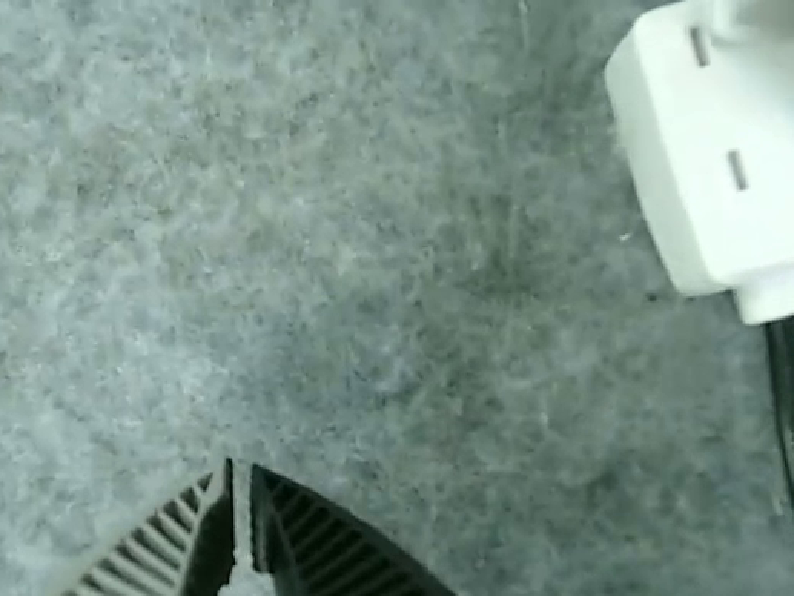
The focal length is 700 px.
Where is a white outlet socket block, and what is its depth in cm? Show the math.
Pixel: (711, 115)
Edges: (707, 33), (707, 294)
Size in the image = 294 − 33 = 261 px
Real size ≈ 4.0 cm
Depth = focal length × real size ÷ size in the image = 700 × 4.0 ÷ 261 = 10.7 cm
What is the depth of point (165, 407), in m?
0.123
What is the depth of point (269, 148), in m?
0.119
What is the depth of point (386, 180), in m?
0.118
